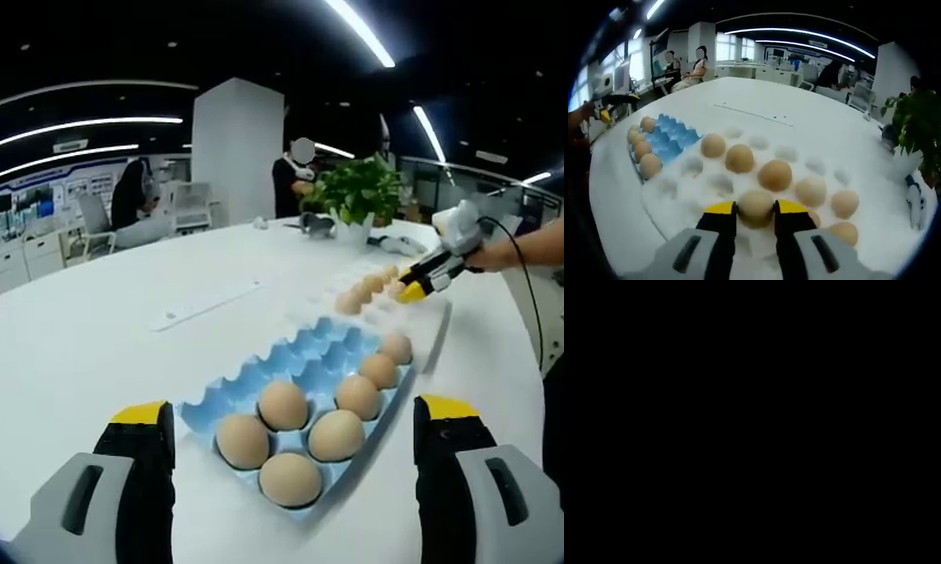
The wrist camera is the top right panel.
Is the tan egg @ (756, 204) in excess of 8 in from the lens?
no
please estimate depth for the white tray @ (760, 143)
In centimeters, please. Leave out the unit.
21.2
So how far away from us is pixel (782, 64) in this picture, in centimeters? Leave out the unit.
225.2
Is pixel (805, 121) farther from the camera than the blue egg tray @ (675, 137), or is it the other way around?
pixel (805, 121)
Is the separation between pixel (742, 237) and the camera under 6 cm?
no
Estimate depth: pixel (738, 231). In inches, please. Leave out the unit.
3.9
